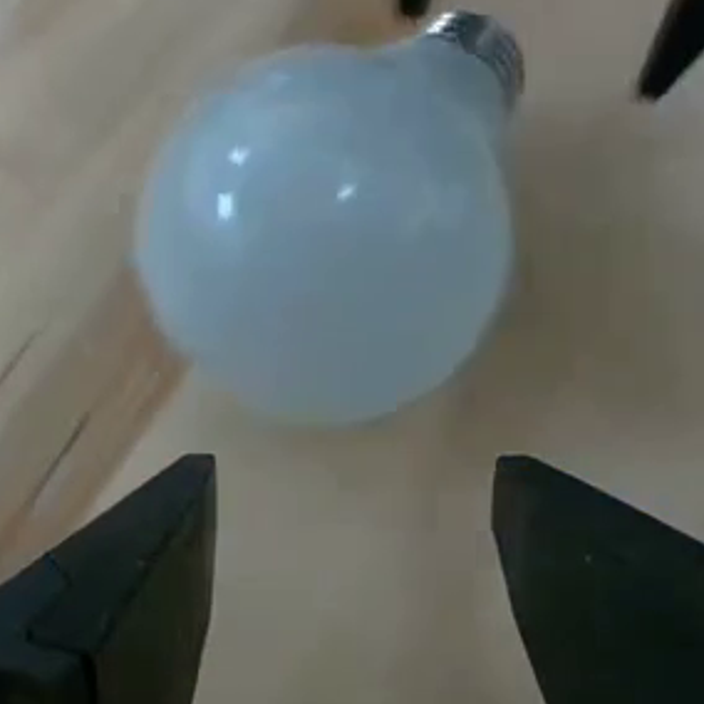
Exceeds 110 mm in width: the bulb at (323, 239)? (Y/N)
N
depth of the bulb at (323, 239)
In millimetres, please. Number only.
106
